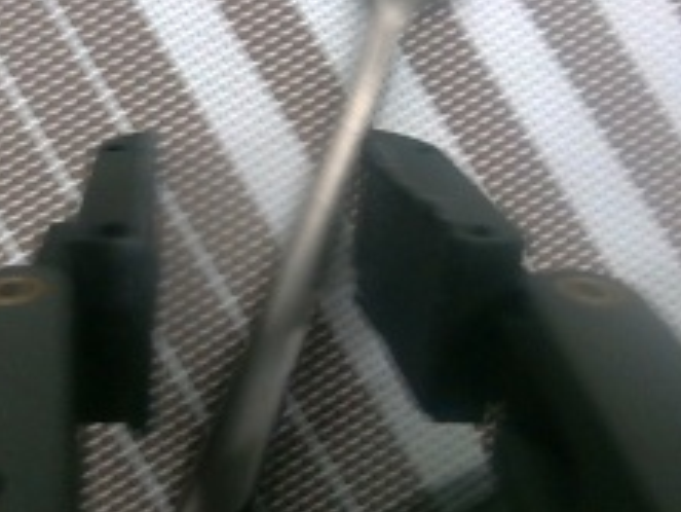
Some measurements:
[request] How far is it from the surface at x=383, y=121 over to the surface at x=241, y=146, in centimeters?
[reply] 2.3 cm
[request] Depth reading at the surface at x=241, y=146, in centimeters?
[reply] 10.7 cm
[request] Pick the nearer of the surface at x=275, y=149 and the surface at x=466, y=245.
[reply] The surface at x=466, y=245
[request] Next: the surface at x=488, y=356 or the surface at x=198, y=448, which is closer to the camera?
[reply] The surface at x=488, y=356
